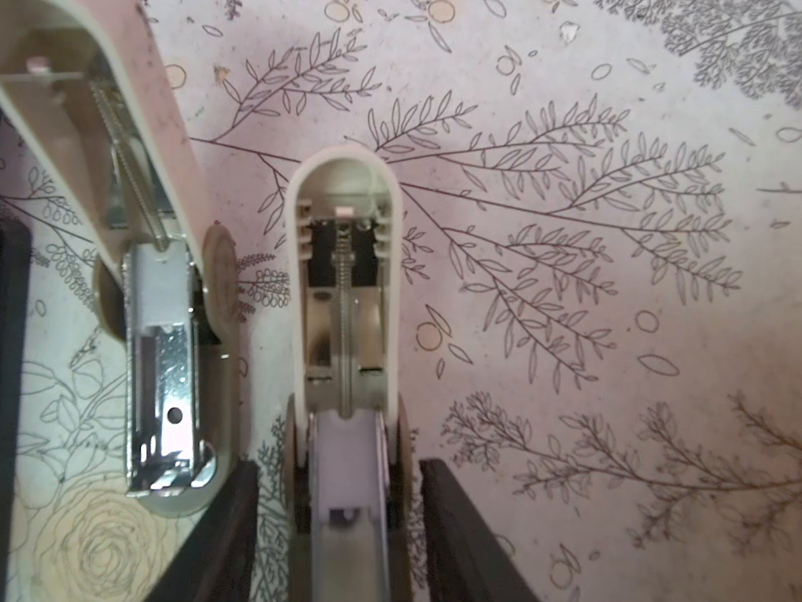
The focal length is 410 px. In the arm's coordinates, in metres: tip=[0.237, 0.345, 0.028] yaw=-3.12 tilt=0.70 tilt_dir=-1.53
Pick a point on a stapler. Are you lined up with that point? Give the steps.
Stapler: pixel (50, 20)
Spot straight below the gripper: (335, 485)
Gap right in the image ≈ -0.039 m
Gap up in the image ≈ 0.071 m
Image right, in the arm's axes = (cos(yaw), sin(yaw)) = (cos(-3.12), sin(-3.12)) = (-1.000, -0.022)
Image up, in the arm's axes = (-sin(yaw), cos(yaw)) = (0.022, -1.000)
Move = gap right × image right + gap up × image up = -0.039 × (-1.000, -0.022) + 0.071 × (0.022, -1.000) = (0.041, -0.070) m
New position = tip + move = (0.237, 0.345) + (0.041, -0.070) = (0.278, 0.275) m
Distance to move = √(0.041² + (-0.070)²) = 0.081 m
Lined up (within 0.02 m)? 0.081 ≥ 0.02, so no
